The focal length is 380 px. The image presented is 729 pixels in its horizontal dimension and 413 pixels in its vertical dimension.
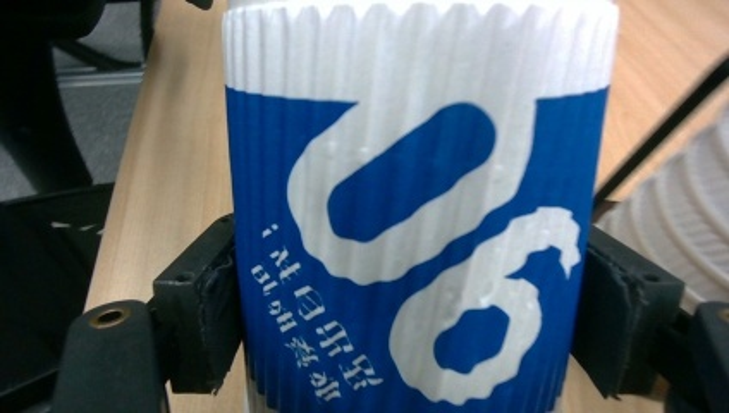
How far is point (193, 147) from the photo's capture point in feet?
0.809

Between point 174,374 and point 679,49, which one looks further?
point 679,49

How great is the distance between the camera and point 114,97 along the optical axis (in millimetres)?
1157

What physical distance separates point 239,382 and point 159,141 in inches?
6.59

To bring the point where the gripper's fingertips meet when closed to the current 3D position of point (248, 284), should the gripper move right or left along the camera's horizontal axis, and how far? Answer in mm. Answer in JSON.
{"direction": "left", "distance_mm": 29}

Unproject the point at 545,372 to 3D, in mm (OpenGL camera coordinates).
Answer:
(31, -28, -63)

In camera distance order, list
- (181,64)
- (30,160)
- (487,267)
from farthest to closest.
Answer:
(30,160) > (181,64) > (487,267)

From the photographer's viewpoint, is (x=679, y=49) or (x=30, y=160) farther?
(x=30, y=160)

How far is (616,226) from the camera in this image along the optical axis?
0.168m

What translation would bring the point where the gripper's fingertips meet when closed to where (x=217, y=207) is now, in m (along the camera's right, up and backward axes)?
(-0.095, 0.006, -0.107)

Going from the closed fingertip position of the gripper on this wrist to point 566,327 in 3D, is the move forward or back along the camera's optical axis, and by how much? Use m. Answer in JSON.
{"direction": "back", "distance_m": 0.049}

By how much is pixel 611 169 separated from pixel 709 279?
0.143 m

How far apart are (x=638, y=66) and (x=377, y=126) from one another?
38.0 centimetres

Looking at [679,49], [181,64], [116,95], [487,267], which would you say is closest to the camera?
[487,267]

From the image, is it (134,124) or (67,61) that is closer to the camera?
(134,124)

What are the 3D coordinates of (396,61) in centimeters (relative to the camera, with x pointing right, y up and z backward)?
(0.4, 1.7, -4.3)

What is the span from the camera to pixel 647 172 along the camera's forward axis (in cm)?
25.2

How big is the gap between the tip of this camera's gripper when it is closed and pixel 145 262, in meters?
0.152

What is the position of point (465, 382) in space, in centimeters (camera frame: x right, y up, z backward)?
(1.5, -2.7, -5.6)

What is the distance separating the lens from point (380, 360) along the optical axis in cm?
5.5

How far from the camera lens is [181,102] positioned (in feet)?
0.887

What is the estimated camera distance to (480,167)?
4.7cm

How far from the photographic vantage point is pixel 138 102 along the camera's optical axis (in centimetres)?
27.0

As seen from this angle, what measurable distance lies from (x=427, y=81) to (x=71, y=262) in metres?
0.277

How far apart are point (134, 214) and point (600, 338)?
22.9cm

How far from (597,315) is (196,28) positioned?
1.188ft

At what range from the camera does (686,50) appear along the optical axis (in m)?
0.338
